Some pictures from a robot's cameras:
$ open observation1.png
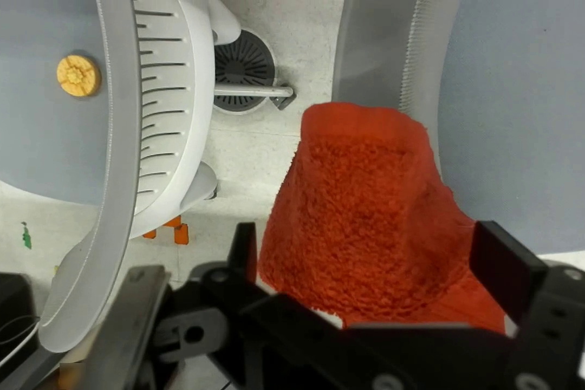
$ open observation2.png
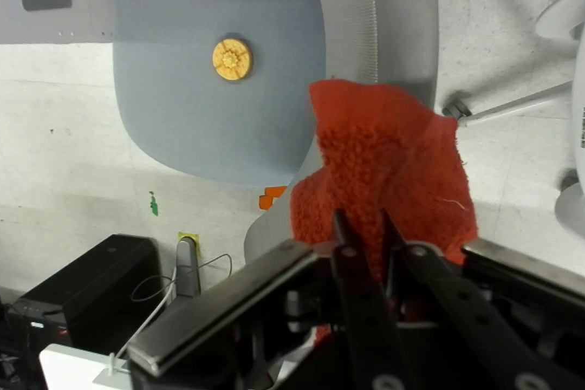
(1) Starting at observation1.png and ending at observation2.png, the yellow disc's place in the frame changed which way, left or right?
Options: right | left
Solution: right
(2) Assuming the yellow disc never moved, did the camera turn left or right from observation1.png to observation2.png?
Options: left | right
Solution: left
